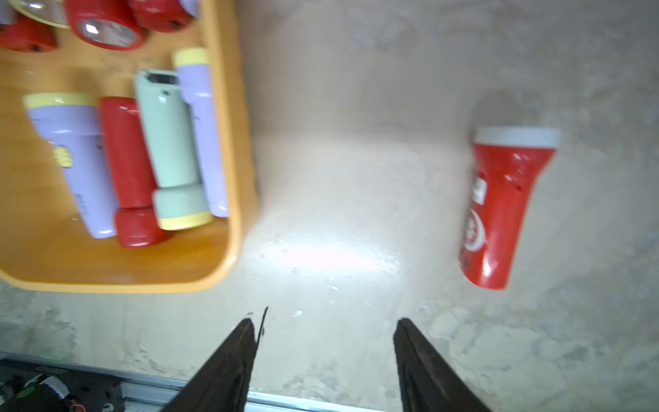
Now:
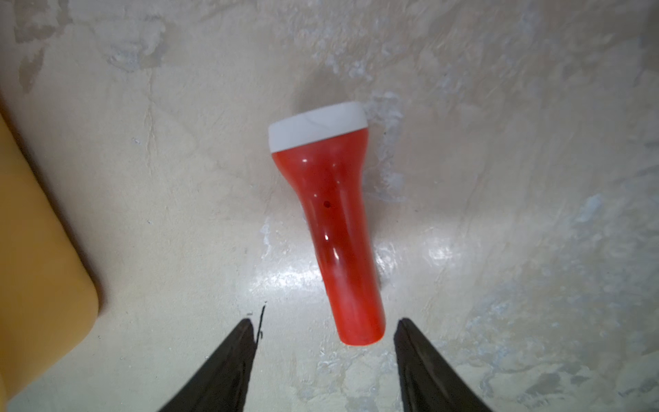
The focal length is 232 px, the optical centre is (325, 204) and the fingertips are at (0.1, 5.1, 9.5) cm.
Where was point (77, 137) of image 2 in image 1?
[291, 81]
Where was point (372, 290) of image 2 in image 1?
[512, 255]
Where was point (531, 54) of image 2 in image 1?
[649, 131]
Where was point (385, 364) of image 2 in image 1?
[470, 316]
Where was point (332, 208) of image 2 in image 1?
[521, 192]
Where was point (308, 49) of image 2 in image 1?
[506, 80]
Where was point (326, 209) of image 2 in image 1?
[516, 192]
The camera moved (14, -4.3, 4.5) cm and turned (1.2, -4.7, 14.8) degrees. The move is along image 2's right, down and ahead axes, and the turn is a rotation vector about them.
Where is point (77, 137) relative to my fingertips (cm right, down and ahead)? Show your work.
In image 1: (291, 81)
Lens distortion: small
Corrected for the turn = (291, 81) rotated by (-1.2, 4.7, -14.8) degrees = (281, 99)
Disparity in x = 281 - 77 = 204 px
Pixels from centre = 281 - 325 = -44 px
Depth = (focal length * move right - pixels from centre * move ahead) / disparity = (232 * 14 - (-44) * 4.5) / 204 = (3248 - (-198)) / 204 = 3446 / 204 = 16.9 cm
Right of the camera ≈ -18.2 cm
Down from the camera ≈ -4.6 cm
Offset = (right, down, depth) - fingertips = (-18.2, -4.6, 16.9) - (0.1, 5.1, 9.5) = (-18.3, -9.7, 7.4) cm
Between the fingers? no
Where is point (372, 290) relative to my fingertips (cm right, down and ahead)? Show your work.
In image 1: (512, 255)
Lens distortion: small
Corrected for the turn = (512, 255) rotated by (-1.2, 4.7, -14.8) degrees = (554, 208)
Disparity in x = 554 - 372 = 182 px
Pixels from centre = 554 - 325 = 229 px
Depth = (focal length * move right - pixels from centre * move ahead) / disparity = (232 * 14 - 229 * 4.5) / 182 = (3248 - 1030.5) / 182 = 2217.5 / 182 = 12.2 cm
Right of the camera ≈ 2.5 cm
Down from the camera ≈ 4.2 cm
Offset = (right, down, depth) - fingertips = (2.5, 4.2, 12.2) - (0.1, 5.1, 9.5) = (2.4, -0.9, 2.7) cm
Between the fingers? no
